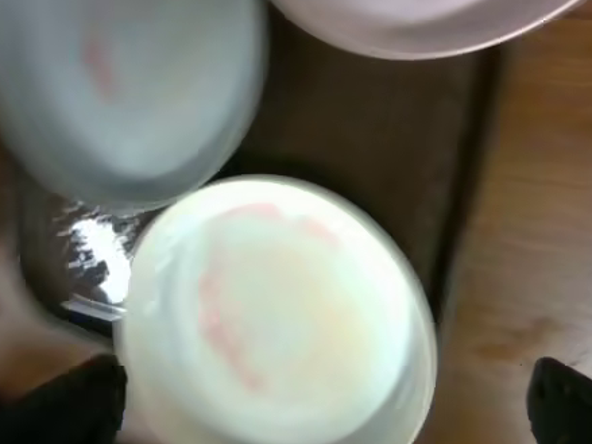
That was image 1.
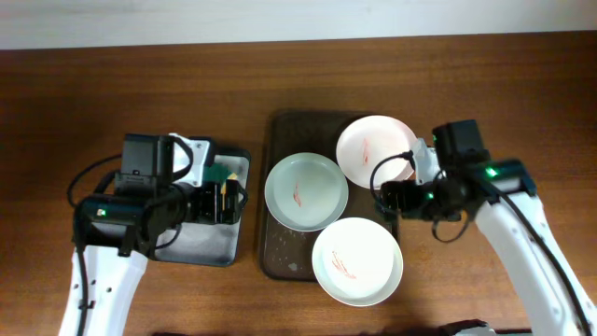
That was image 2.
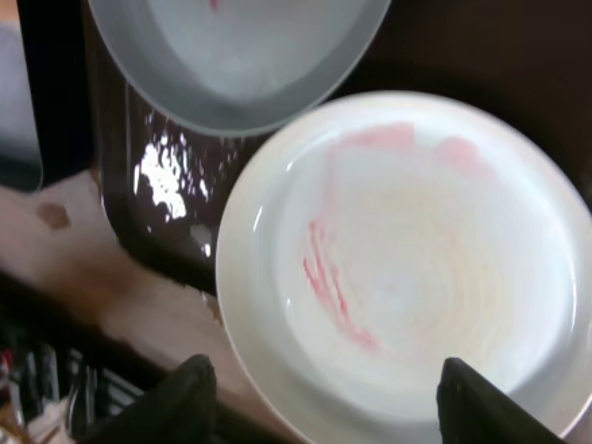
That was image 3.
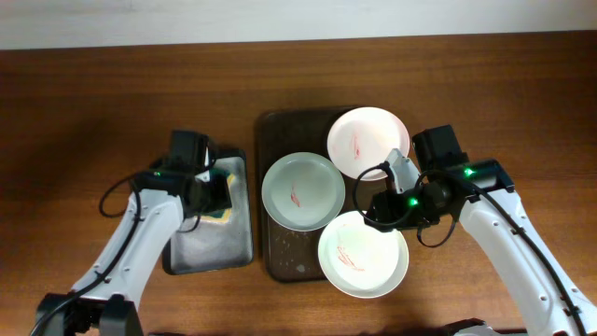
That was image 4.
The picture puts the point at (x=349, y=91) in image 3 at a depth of 214 millimetres.
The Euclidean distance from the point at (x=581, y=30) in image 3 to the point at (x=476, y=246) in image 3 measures 97 millimetres.
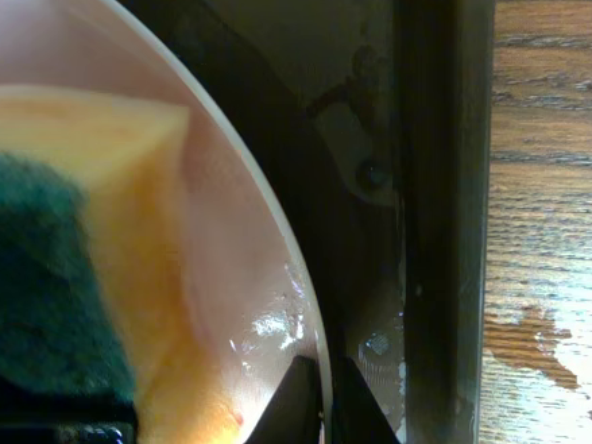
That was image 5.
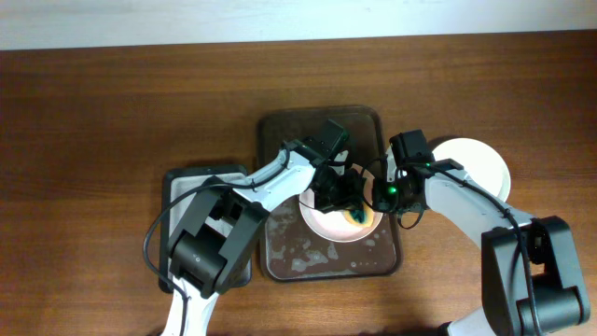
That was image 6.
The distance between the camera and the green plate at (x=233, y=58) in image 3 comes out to 240 millimetres.
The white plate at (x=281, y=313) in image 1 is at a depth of 262 millimetres.
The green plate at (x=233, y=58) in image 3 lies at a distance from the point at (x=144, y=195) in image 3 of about 119 millimetres.
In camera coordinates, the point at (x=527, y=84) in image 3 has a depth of 175 millimetres.
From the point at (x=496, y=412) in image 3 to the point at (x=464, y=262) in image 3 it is 146 millimetres.
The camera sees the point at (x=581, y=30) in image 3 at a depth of 161 millimetres.
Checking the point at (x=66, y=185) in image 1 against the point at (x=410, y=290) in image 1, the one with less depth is the point at (x=410, y=290) in image 1.
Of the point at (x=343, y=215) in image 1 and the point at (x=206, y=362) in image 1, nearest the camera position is the point at (x=343, y=215) in image 1.
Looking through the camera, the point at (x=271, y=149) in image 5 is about 91 millimetres away.
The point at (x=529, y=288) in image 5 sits 86 millimetres from the camera.
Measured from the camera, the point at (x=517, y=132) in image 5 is 78 millimetres away.
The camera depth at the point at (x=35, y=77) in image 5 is 103 millimetres.
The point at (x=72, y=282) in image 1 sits 325 millimetres from the camera.
